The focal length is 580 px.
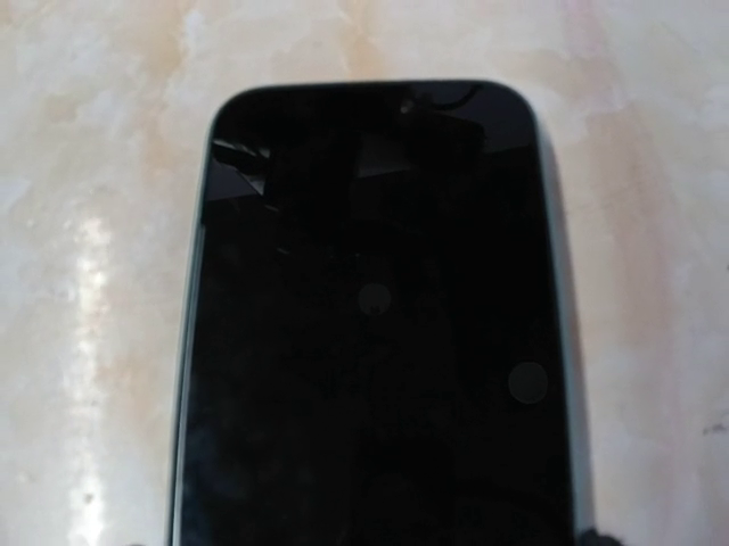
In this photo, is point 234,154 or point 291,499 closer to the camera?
point 291,499

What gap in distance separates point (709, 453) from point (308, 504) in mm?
80

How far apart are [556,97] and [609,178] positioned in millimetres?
24

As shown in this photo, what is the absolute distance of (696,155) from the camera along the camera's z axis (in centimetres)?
12.9

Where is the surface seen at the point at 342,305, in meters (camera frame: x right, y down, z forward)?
(-0.003, 0.006, 0.105)

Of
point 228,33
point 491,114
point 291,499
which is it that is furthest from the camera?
point 228,33

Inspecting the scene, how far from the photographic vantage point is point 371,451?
9.6cm

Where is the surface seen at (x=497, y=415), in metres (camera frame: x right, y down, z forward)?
(0.023, 0.024, 0.096)

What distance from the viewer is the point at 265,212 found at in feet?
0.369

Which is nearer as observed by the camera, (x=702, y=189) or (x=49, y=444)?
(x=49, y=444)

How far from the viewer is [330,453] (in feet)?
0.315

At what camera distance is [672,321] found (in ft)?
0.373

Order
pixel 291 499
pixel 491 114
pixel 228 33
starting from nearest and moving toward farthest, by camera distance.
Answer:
pixel 291 499 → pixel 491 114 → pixel 228 33

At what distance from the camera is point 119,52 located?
14.1 cm

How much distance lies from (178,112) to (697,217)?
0.125 meters

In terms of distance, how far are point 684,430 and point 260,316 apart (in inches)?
3.41

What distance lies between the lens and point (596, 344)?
112 millimetres

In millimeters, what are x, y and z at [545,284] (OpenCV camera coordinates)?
(34, 2, 103)

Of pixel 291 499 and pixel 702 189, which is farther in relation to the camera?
pixel 702 189

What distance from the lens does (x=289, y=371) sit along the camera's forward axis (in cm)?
10.1

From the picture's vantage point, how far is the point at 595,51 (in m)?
0.140

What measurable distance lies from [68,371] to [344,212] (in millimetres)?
65
